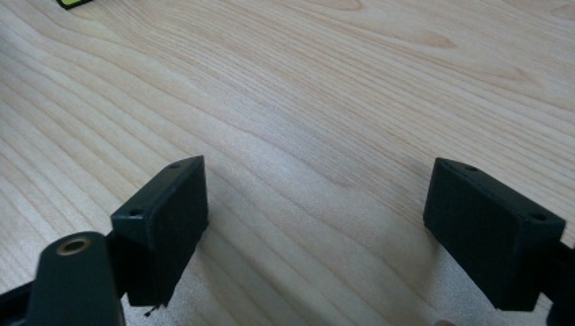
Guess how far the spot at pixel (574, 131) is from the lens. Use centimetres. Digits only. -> 11.7
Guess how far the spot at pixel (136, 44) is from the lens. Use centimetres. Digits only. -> 14.3
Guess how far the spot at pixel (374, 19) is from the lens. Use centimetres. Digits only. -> 15.0
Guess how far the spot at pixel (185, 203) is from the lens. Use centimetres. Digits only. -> 7.6
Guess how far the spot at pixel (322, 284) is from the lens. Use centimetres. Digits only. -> 9.1
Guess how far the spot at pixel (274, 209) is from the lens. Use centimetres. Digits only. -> 10.3
